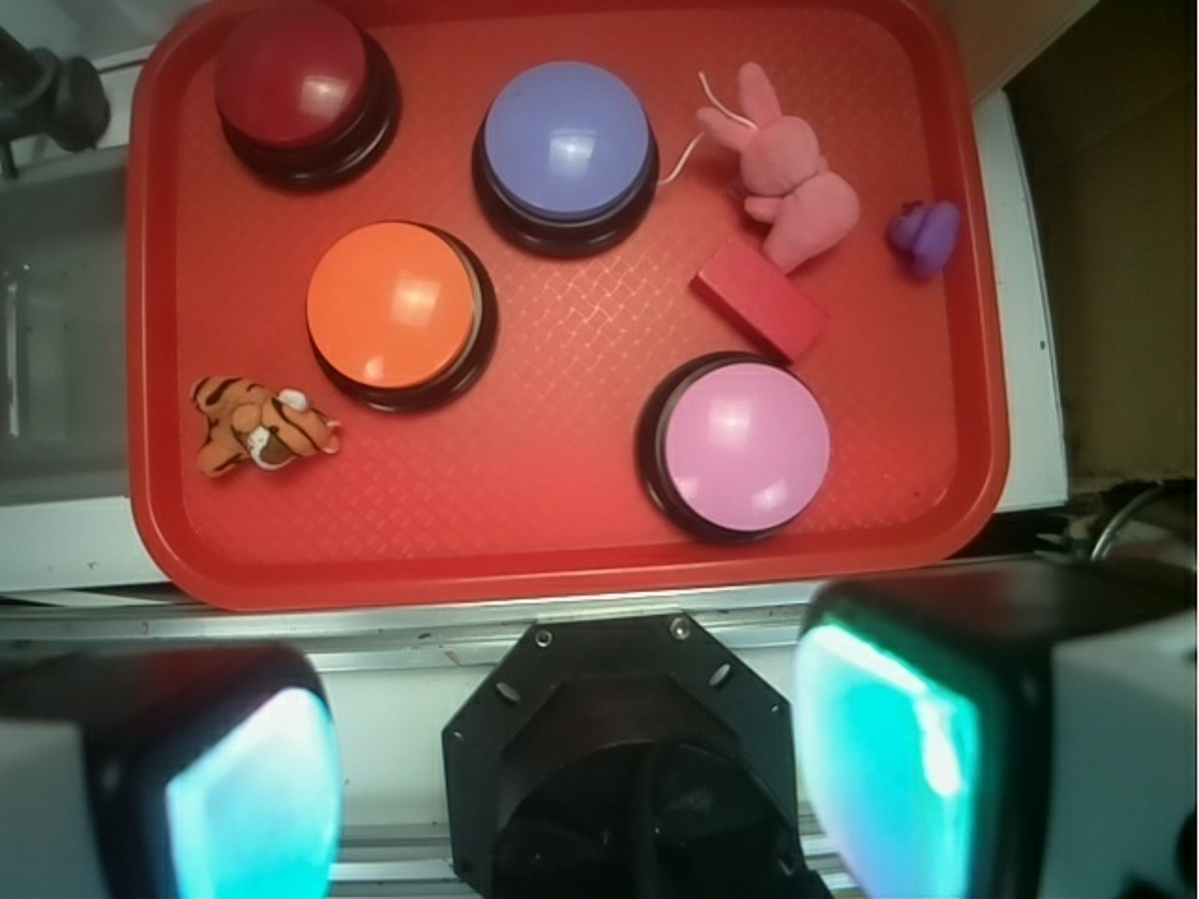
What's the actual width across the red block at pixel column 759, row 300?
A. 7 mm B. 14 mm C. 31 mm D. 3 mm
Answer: C
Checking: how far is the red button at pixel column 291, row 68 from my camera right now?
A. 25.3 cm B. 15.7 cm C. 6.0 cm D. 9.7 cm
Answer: A
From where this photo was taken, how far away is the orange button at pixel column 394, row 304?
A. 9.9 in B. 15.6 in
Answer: A
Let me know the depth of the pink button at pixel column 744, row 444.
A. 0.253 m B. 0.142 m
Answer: A
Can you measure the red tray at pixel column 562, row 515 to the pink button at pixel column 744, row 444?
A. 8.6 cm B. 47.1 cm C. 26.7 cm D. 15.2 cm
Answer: A
